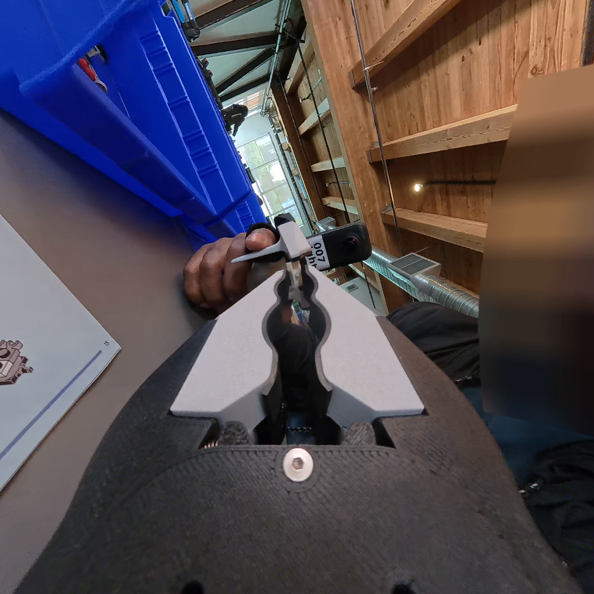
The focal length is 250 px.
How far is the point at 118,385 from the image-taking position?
5.17 inches

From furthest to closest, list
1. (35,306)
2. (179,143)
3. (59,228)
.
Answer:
(179,143), (59,228), (35,306)

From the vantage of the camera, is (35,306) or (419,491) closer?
(419,491)

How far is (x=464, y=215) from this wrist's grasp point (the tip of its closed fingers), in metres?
4.237

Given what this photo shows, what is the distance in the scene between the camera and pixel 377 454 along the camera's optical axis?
0.052 meters

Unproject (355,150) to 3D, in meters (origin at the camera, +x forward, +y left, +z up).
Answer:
(4.705, -1.095, 2.766)

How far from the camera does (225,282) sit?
0.228m

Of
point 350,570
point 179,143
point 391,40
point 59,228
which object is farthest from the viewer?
point 391,40

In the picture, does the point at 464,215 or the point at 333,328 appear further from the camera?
the point at 464,215

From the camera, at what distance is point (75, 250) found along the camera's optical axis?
0.465 feet

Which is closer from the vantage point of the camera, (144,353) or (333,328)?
(333,328)

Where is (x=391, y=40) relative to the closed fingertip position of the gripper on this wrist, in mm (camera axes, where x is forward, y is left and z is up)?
(2850, -1142, 3072)

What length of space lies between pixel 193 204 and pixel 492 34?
140.74 inches

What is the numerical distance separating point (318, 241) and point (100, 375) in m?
0.234

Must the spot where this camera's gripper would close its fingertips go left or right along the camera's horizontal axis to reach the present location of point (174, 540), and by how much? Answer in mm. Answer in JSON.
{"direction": "left", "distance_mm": 20}

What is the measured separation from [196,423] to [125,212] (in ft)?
0.714

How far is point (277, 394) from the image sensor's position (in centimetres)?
7.7

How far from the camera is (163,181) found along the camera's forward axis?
0.214 meters

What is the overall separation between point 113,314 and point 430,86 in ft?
14.337

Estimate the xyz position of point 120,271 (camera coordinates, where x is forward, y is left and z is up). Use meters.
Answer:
(0.171, 0.121, 0.017)

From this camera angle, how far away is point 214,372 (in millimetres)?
74

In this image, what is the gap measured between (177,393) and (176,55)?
43.3 centimetres

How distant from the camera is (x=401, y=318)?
0.452m

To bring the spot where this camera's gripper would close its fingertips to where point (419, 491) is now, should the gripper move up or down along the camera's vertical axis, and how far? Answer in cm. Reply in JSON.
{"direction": "down", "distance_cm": 5.2}

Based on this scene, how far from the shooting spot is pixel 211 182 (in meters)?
0.314

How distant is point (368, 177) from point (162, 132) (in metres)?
5.349

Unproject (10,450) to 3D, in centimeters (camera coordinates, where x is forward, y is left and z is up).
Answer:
(8.0, 9.2, -5.0)
